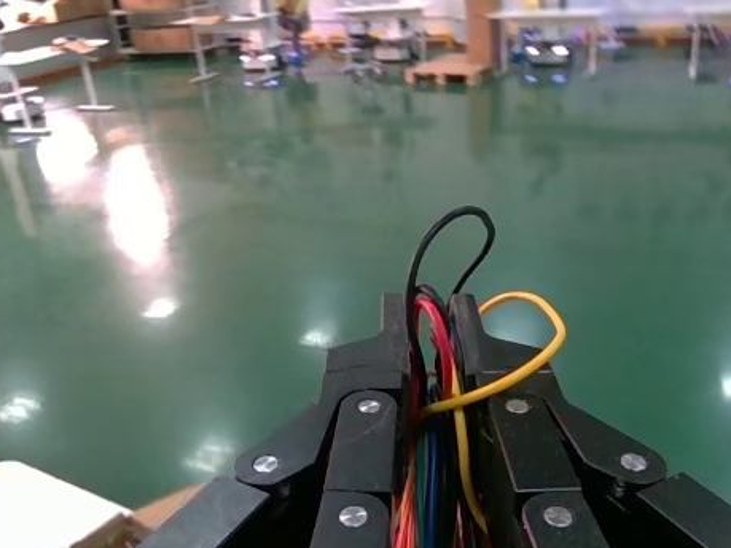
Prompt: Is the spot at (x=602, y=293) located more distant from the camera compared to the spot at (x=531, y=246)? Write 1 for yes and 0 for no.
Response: 0

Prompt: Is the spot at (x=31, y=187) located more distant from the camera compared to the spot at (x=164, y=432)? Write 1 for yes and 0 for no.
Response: 1

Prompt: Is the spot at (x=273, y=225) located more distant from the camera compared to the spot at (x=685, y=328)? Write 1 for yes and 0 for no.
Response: 1

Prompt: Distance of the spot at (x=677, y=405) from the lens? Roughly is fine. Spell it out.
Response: seven feet

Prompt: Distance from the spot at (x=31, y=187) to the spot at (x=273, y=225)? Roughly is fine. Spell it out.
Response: seven feet

